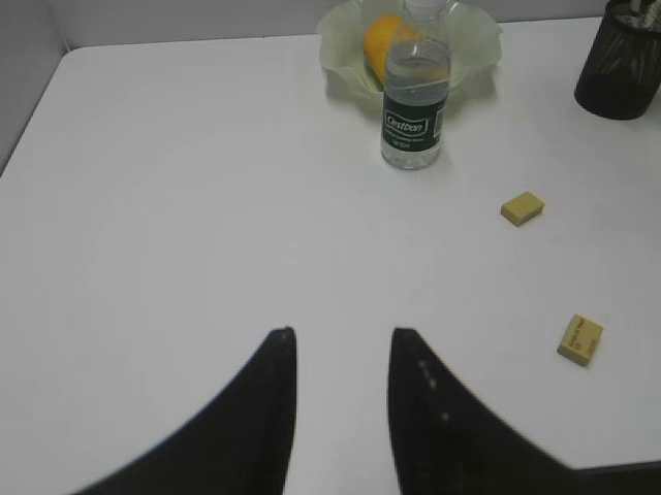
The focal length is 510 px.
I need the distance between the fingertips and the yellow eraser at [581, 337]. Answer in a sentence.

Right now, the yellow eraser at [581, 337] is 30.6 centimetres from the gripper tips.

How far does the camera sit from the bottle? Answer in a sentence.

Along the camera's viewing axis, the bottle is 42.5 centimetres out.

How far left or right of the fingertips is the bottle? Answer in a sentence.

The side offset from the fingertips to the bottle works out to 6.9 centimetres right.

In the end effector's frame, what's the up/down move from the current aim to the bottle? Answer in a sentence.

Seen from the wrist camera, the bottle sits off the gripper axis vertically, at 5.5 centimetres up.

